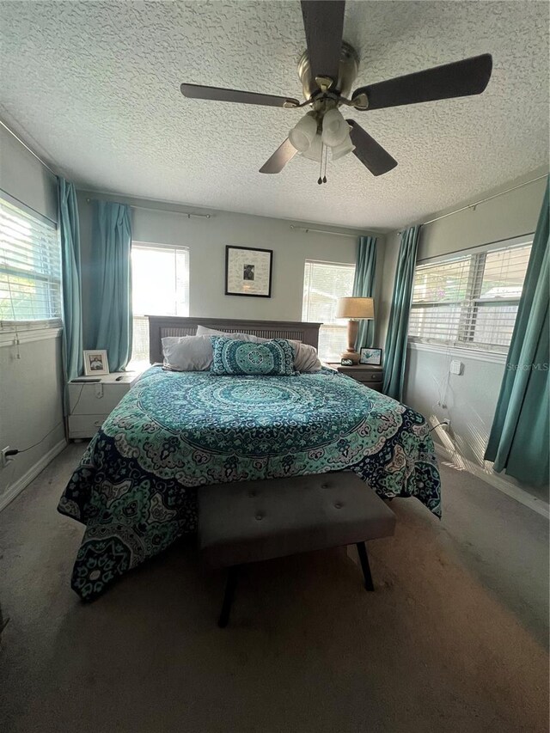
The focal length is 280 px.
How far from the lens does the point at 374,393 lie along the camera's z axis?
204 cm

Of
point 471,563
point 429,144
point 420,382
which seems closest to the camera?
point 471,563

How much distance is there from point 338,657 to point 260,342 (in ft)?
7.24

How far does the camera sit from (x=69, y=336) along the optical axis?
2.66 m

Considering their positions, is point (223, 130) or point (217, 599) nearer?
point (217, 599)

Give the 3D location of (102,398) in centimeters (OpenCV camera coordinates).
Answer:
(-167, 31, 272)

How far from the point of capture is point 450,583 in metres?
1.44

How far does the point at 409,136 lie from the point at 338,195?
0.96 metres

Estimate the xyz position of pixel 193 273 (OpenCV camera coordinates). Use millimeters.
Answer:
(-942, -1077, 3270)

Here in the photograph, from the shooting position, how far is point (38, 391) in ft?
7.36

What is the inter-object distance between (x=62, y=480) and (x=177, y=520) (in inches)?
52.0

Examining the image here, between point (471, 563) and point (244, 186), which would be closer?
point (471, 563)

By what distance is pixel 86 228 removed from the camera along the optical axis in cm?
293

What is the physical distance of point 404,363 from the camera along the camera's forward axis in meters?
3.34

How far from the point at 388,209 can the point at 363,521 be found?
9.98 ft

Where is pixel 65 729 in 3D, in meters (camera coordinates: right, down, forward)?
(-0.65, 1.14, 0.88)

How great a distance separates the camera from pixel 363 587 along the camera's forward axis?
4.58ft

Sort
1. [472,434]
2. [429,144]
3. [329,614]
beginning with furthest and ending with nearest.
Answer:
[472,434] → [429,144] → [329,614]

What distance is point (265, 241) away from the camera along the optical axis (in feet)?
11.2

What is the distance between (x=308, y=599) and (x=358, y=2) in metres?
2.50

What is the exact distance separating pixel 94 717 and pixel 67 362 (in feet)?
8.27

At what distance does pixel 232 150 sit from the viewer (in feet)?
6.80

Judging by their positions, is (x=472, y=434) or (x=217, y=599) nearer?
(x=217, y=599)
